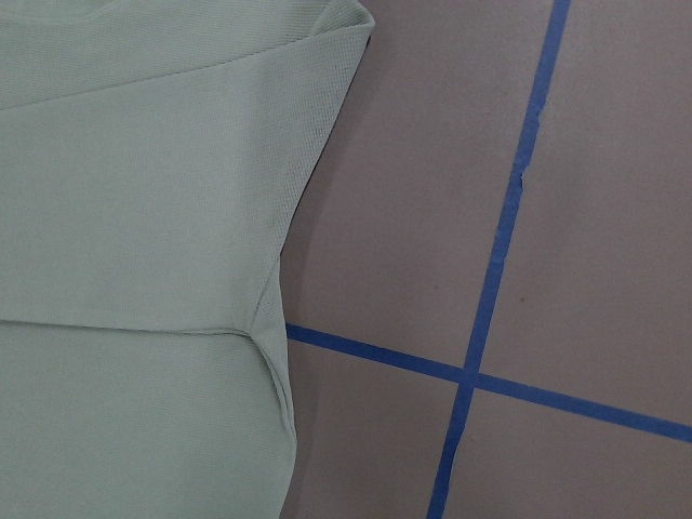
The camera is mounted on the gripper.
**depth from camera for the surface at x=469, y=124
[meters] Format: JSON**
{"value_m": 0.327}

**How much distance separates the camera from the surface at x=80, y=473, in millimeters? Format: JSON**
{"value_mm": 353}

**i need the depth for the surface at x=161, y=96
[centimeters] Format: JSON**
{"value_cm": 35.3}

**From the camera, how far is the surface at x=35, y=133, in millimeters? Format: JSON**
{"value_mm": 364}

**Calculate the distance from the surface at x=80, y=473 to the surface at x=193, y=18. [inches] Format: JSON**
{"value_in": 13.1}

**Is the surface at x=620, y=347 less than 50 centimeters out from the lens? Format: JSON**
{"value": true}

